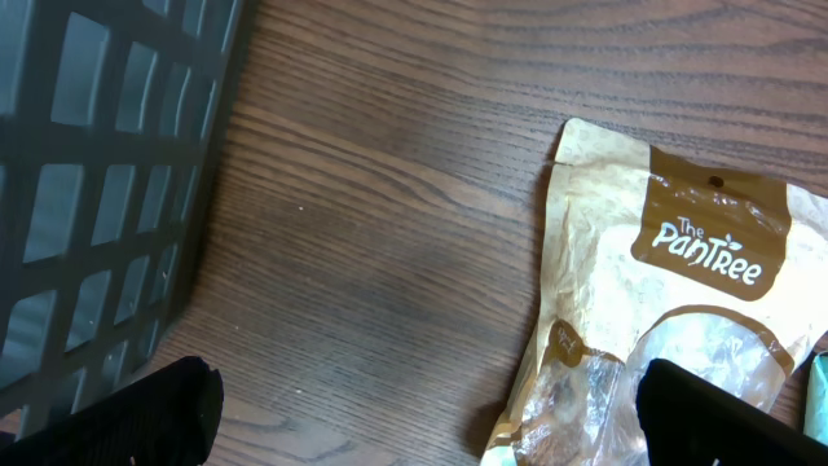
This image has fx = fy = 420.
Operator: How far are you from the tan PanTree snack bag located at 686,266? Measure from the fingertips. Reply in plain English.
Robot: Something like 0.163 m.
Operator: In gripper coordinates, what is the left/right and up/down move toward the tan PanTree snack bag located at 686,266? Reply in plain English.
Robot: Move the gripper 0.127 m right and 0.027 m down.
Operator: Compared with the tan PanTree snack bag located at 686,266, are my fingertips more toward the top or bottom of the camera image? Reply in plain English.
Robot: The fingertips are closer to the bottom edge than the tan PanTree snack bag located at 686,266.
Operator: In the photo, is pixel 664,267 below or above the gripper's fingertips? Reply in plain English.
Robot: In the photo, pixel 664,267 is above the gripper's fingertips.
